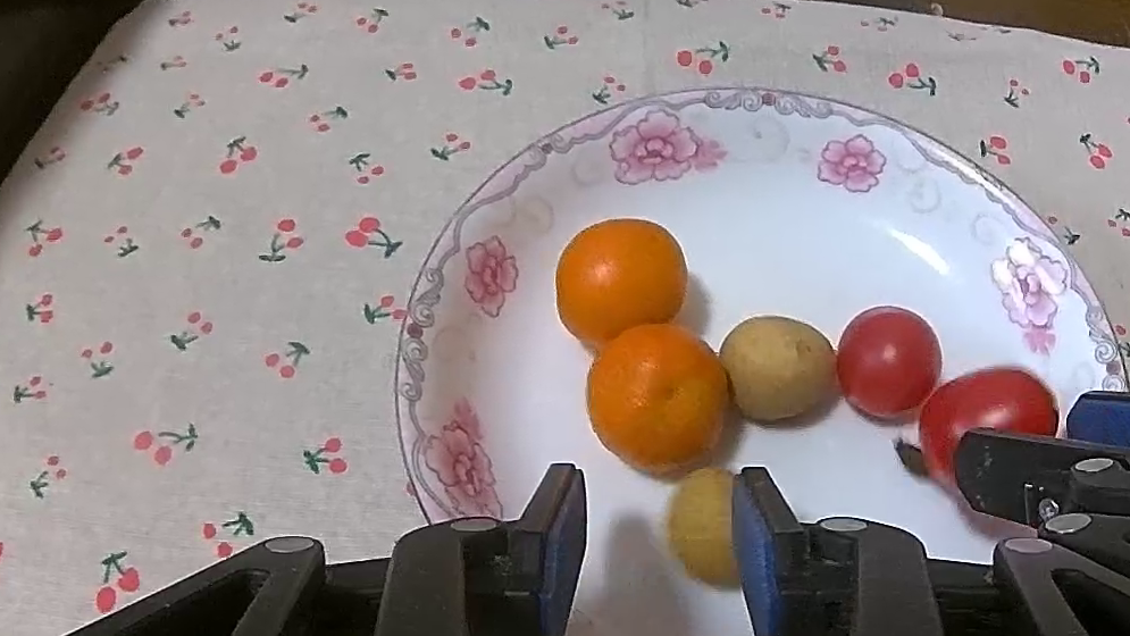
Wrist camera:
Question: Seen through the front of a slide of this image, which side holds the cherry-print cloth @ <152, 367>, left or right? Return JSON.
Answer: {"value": "left"}

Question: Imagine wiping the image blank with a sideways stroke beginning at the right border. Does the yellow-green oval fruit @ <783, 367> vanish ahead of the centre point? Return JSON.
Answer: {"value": "yes"}

